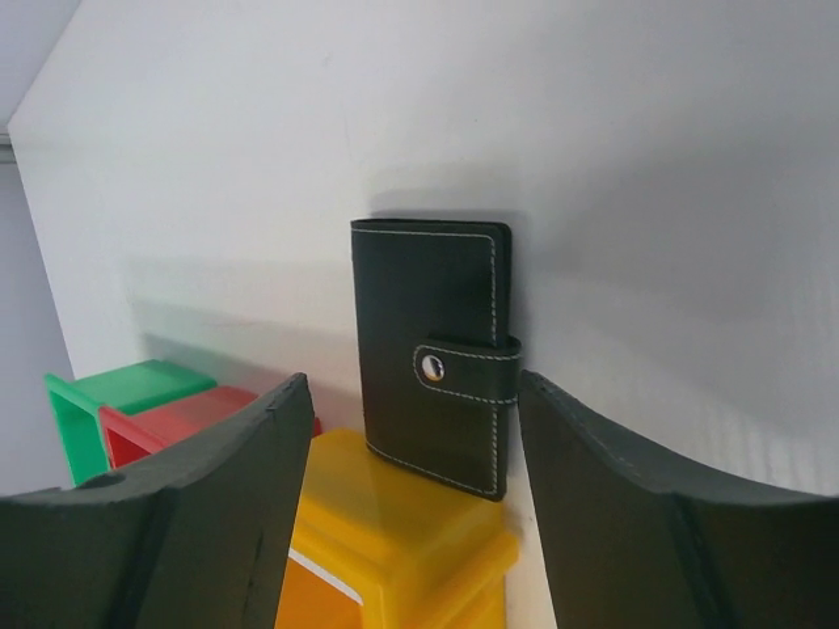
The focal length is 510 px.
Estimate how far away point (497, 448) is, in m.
0.187
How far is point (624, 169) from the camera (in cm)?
14.9
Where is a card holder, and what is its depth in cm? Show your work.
Location: (438, 350)
Edge pixels: (431, 220), (448, 484)
Apparent span = √((448 − 431)² + (484 − 220)²) = 265 px
Real span ≈ 10.4 cm
Distance = focal length × real span / apparent span = 510 × 10.4 / 265 = 20.0 cm
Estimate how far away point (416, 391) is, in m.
0.204
